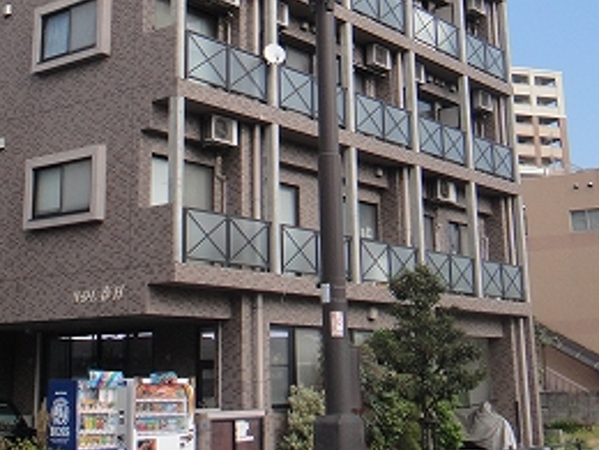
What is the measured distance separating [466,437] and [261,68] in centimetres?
1117

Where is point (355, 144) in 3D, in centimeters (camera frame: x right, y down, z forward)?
(133, -194, 2351)

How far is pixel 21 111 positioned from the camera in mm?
21863

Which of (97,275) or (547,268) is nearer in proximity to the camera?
(97,275)

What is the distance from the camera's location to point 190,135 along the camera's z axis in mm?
20208

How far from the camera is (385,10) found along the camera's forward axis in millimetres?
25902

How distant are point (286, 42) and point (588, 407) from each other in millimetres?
20828

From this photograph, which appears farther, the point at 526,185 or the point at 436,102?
the point at 526,185

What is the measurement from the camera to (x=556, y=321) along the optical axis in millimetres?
45073

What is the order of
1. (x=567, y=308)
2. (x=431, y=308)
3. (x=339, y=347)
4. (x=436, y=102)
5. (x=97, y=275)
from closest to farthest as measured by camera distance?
(x=339, y=347) < (x=431, y=308) < (x=97, y=275) < (x=436, y=102) < (x=567, y=308)

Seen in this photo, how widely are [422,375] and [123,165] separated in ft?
24.0

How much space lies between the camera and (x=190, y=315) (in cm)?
1922

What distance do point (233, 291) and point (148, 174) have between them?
2.91m

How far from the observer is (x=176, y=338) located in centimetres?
2110

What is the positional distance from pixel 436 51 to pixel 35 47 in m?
11.8

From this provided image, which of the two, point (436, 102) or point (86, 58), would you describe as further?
point (436, 102)

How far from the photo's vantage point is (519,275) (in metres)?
29.4

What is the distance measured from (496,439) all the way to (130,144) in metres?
12.7

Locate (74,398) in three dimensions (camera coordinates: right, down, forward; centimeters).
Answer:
(-334, 254, 1485)

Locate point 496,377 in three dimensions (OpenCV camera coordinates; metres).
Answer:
(5.52, 4.20, 29.00)

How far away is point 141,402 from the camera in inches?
619

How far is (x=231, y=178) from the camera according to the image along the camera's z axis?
21026 millimetres

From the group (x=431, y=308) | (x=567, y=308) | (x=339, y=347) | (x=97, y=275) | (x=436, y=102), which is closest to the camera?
(x=339, y=347)
